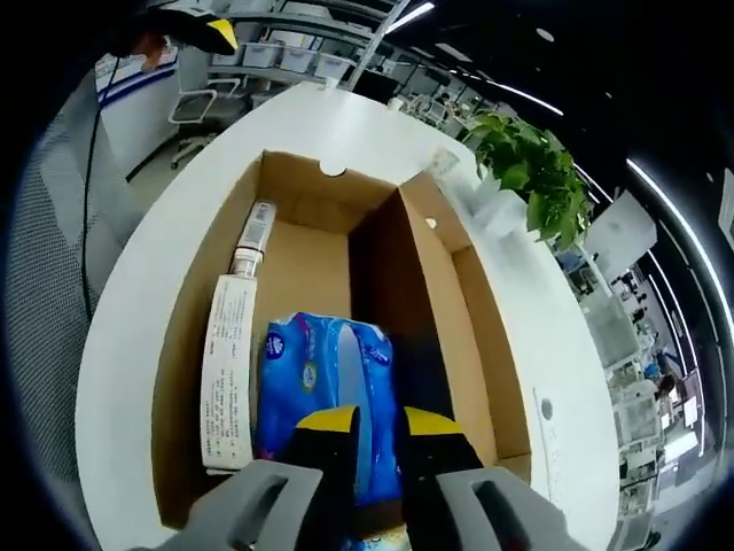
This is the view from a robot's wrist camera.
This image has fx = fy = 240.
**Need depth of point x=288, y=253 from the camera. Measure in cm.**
24.5 centimeters

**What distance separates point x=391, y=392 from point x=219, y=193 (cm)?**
30.6 centimeters

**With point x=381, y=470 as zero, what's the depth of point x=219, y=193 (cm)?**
12.7 centimeters

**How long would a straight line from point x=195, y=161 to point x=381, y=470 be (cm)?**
44.9 centimeters

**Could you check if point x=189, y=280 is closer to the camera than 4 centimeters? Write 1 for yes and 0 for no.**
0

